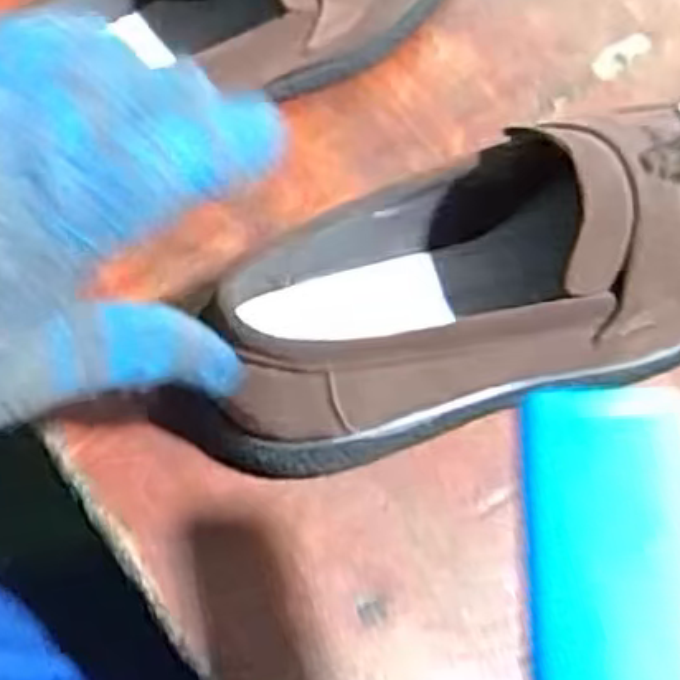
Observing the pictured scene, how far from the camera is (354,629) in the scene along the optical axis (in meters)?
0.36

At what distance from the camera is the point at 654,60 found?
18.31 inches

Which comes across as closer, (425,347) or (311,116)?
(425,347)

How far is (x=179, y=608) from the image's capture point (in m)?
0.36

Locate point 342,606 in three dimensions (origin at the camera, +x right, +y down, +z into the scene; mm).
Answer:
(0, 91, 364)

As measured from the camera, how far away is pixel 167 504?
1.211 feet

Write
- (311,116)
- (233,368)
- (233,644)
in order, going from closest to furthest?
(233,368)
(233,644)
(311,116)

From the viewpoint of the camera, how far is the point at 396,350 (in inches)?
13.23

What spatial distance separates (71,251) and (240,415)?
3.97 inches

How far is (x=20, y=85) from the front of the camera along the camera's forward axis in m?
0.27

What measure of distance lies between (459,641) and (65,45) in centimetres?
23.4

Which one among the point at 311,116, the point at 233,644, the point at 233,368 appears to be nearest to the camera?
the point at 233,368

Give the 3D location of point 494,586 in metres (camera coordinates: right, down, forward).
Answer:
(0.053, 0.085, 0.374)

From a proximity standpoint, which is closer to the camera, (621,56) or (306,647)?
(306,647)

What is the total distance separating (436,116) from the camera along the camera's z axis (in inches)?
17.63

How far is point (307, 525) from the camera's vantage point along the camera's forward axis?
0.37 metres

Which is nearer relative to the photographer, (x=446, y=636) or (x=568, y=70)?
(x=446, y=636)

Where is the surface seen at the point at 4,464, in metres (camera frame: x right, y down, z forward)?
(-0.328, 0.122, 0.999)

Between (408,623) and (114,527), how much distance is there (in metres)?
0.11

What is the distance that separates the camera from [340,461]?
372 mm

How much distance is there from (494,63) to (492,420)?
0.17 m

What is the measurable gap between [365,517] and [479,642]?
56mm

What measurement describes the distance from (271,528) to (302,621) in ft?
0.11
